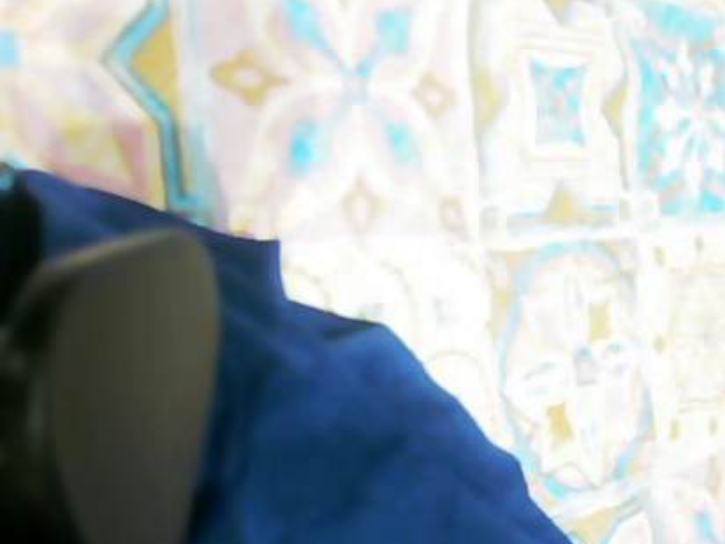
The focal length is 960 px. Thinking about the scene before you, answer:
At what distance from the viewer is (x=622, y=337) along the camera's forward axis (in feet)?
1.07

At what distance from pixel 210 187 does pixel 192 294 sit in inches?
4.49

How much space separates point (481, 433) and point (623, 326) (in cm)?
9.3

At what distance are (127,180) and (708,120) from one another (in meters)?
0.26

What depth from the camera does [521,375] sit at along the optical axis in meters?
0.29

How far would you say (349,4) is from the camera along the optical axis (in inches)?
10.13

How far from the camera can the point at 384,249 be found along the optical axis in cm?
25.8

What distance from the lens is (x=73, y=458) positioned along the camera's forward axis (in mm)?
88

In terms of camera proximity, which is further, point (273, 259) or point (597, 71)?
point (597, 71)

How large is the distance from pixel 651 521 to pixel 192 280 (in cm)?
26.6

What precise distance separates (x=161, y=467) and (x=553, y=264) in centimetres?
21.8

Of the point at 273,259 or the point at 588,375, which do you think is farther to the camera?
the point at 588,375

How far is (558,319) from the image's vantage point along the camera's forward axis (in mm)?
305

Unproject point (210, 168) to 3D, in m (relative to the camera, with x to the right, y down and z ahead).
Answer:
(-0.032, -0.023, 0.225)

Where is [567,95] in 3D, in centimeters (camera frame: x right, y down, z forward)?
(6.9, -5.8, 31.8)

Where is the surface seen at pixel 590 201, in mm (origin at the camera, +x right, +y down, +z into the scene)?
(78, -24, 323)

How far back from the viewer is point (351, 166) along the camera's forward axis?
253 mm

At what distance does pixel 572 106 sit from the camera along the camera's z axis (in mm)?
319

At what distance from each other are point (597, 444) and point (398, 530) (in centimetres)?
10.3

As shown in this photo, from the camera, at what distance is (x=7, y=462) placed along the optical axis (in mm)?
82
